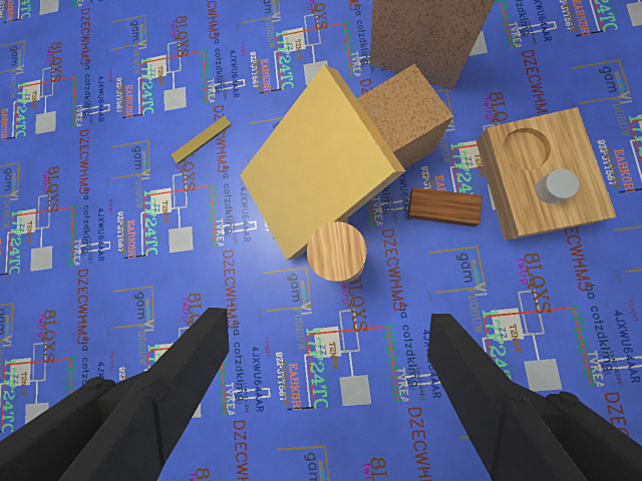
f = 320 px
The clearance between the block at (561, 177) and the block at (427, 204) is 1.4 centimetres.
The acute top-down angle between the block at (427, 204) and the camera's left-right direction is 9°.
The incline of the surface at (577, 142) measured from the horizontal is 0°.
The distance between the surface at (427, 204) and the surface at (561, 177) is 9.7 centimetres.
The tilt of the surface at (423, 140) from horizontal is 90°.
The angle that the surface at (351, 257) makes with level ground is 0°.
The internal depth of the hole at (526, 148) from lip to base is 0.7 centimetres.
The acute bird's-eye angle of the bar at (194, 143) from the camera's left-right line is 35°.
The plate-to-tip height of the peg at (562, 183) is 1.6 centimetres.
